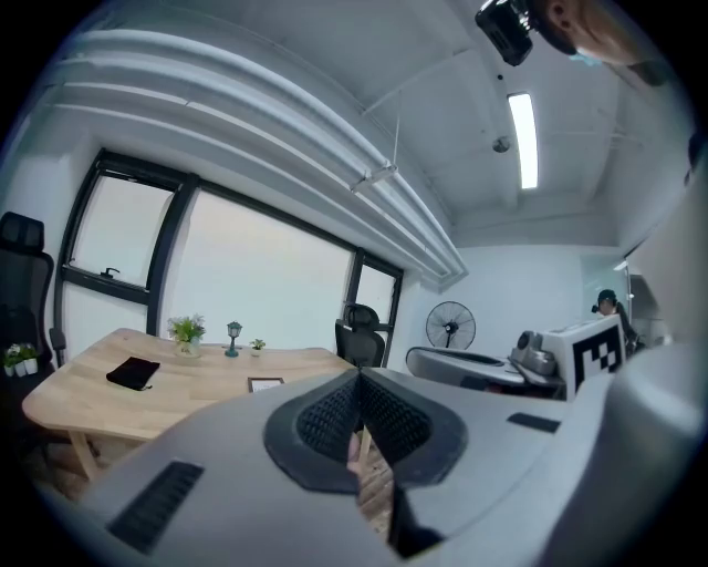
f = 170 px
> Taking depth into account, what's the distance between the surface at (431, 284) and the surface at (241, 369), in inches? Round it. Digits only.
106
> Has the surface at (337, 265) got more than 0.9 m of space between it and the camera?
Yes.
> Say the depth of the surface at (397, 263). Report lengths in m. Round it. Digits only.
2.15
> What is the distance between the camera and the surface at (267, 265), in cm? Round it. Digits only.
127
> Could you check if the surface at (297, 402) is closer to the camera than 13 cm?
Yes.
